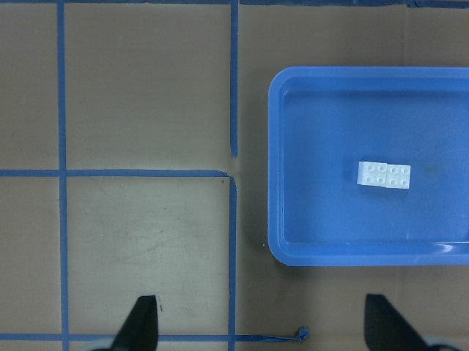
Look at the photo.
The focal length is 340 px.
What left-right and up-down translation of the end effector aligns it with the block near 371,172, leaving depth alone?
Right 169 mm, up 30 mm
Is the blue tray near 338,117 leftward or rightward of the gripper?
Right
Compute the distance along the gripper's forward axis from the finger tips to the blue tray near 338,117.
~332 mm
